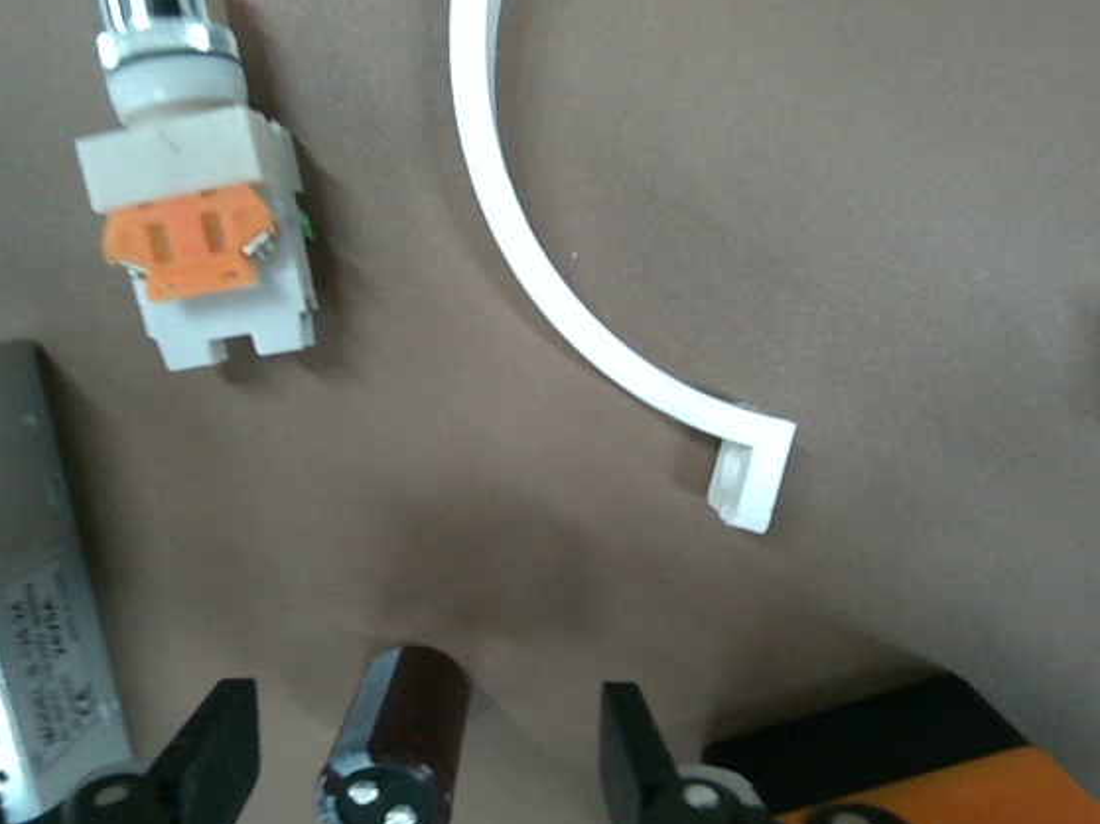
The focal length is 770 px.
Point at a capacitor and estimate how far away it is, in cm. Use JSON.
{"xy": [387, 777], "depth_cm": 15.9}
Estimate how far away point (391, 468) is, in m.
0.190
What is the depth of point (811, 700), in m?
0.196
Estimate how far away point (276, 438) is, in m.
0.191
